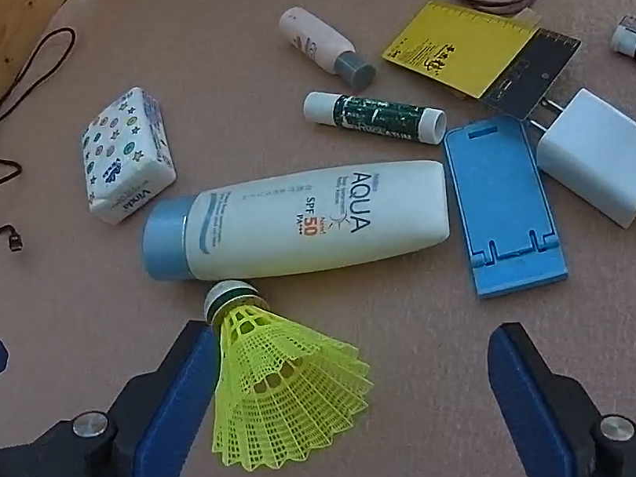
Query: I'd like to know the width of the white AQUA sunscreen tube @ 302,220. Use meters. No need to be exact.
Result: Just about 0.04m.
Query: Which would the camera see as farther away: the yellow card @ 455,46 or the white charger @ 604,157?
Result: The yellow card is deeper.
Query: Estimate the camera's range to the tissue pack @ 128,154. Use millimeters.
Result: The tissue pack @ 128,154 sits about 252mm away.
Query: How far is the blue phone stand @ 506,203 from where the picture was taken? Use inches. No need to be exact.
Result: The depth is 7in.
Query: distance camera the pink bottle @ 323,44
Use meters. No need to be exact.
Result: The camera is 0.24m from the pink bottle @ 323,44.
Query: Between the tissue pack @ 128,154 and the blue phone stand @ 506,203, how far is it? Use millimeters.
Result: Approximately 200mm.
